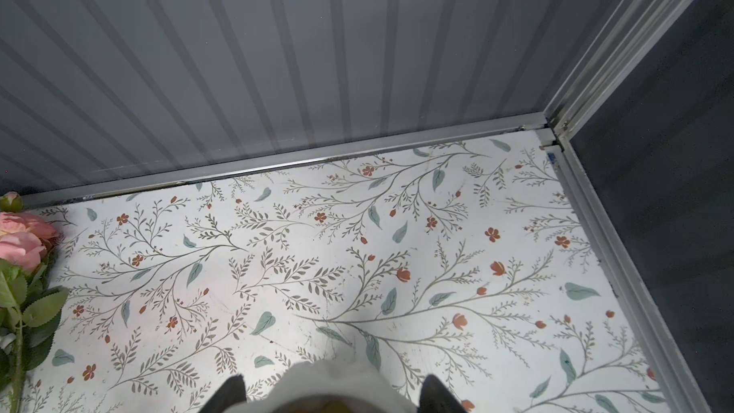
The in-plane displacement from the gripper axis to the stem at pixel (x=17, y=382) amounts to 36 centimetres to the left and 20 centimetres down.
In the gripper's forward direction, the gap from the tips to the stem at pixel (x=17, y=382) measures 15 centimetres.
